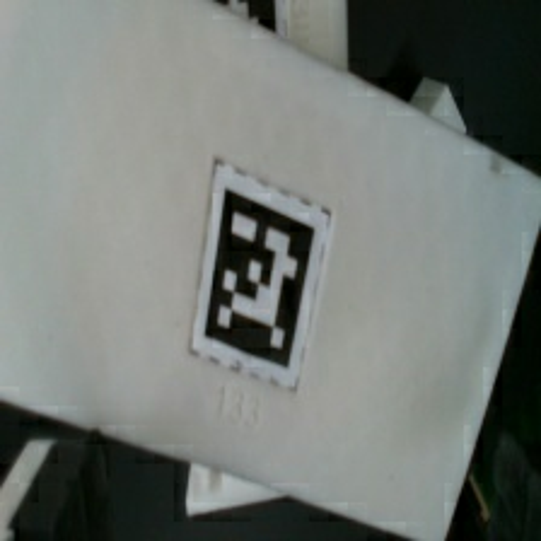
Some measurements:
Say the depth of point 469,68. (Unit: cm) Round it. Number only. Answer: 25
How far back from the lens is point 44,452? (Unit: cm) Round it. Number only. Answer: 7
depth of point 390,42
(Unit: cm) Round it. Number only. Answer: 24
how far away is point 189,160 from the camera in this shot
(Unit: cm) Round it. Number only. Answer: 8
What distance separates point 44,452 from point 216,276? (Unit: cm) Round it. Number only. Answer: 4
